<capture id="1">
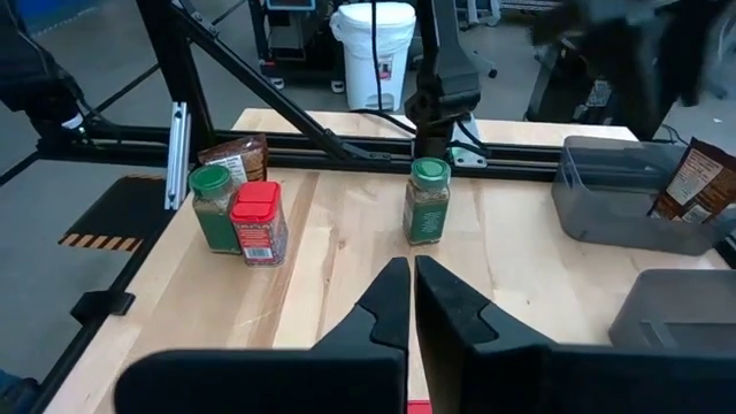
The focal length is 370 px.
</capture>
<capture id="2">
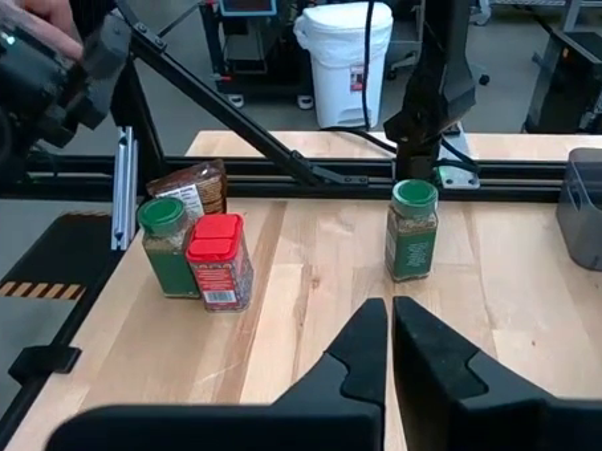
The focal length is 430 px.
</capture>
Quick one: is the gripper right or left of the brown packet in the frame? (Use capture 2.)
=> right
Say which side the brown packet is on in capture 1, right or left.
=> left
